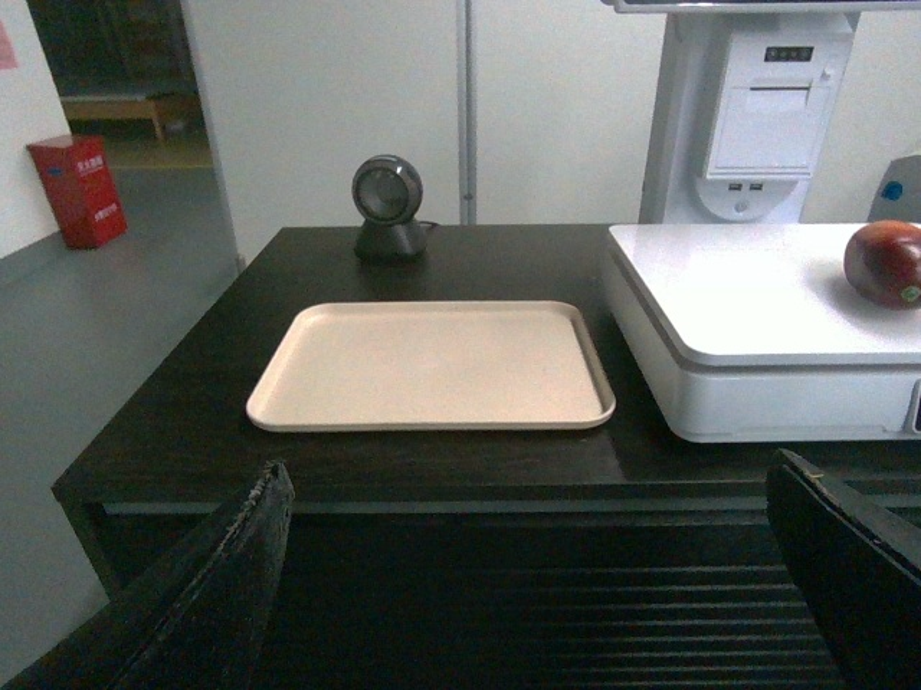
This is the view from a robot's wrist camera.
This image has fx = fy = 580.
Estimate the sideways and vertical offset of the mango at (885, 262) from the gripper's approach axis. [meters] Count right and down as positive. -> (0.289, 0.081)
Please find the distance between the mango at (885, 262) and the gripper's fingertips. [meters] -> 0.434
